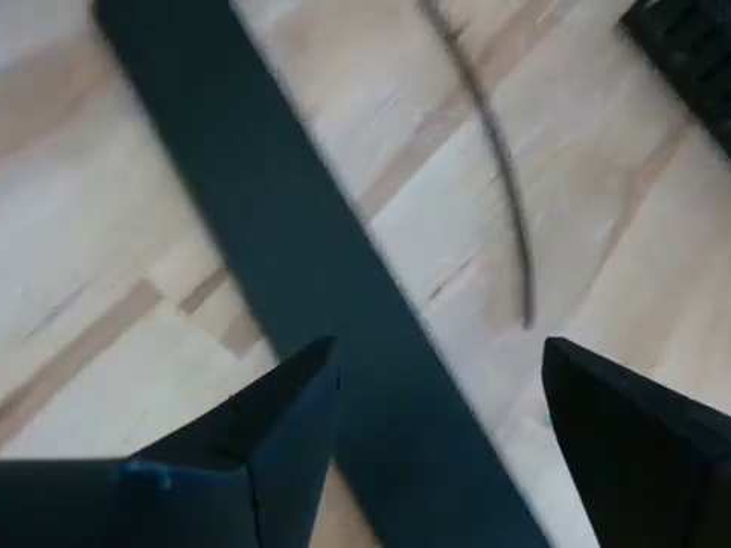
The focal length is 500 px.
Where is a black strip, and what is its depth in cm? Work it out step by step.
Location: (437, 495)
Endpoints: (254, 313), (370, 246)
Apparent size = sqrt((370 - 254)**2 + (313 - 246)**2) = 134 px
Actual size ~ 4.8 cm
Distance = focal length * actual size / apparent size = 500 * 4.8 / 134 = 17.9 cm
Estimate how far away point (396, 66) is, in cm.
21.6
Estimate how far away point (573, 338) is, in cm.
20.0
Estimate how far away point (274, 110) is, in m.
0.193
